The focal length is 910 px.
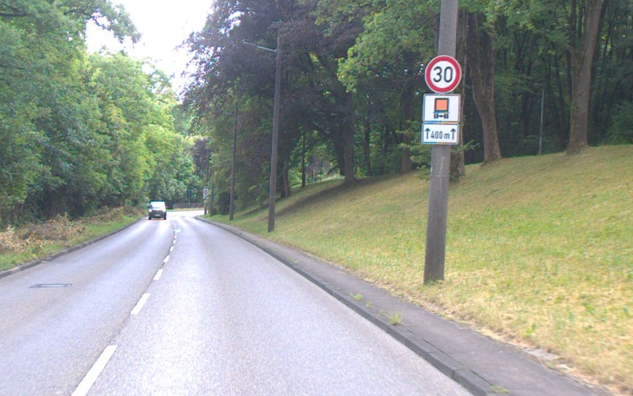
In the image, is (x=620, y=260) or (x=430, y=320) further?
(x=620, y=260)

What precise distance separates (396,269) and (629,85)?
40.2 metres

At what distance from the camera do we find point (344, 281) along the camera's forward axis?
58.8 ft

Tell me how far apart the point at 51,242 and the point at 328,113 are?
32968 millimetres

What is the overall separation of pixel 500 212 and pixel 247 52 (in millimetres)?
33417

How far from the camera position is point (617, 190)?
20850 millimetres

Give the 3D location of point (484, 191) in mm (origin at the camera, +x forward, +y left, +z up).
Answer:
(29833, -5375, 210)

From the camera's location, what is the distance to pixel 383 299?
1438 cm

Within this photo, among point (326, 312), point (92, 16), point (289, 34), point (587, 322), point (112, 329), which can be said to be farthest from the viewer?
point (289, 34)

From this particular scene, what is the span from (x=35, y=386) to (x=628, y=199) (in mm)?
14650

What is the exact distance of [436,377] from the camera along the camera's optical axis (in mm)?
8239

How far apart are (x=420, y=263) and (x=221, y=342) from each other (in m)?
8.86

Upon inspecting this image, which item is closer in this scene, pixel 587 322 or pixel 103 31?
pixel 587 322

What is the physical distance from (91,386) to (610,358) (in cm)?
461

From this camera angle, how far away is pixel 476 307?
12.5 metres

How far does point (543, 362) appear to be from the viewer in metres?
8.68

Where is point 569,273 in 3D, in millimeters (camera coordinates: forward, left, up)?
(13794, -3725, -1055)

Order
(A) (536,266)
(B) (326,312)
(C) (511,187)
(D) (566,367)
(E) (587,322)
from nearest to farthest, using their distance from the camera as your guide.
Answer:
(D) (566,367), (E) (587,322), (B) (326,312), (A) (536,266), (C) (511,187)

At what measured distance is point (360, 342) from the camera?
10439mm

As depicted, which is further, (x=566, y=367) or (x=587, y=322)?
(x=587, y=322)

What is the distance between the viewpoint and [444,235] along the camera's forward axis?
22734mm

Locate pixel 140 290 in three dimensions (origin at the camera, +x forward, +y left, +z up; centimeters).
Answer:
(1645, 321, -162)

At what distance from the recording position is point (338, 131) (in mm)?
63189
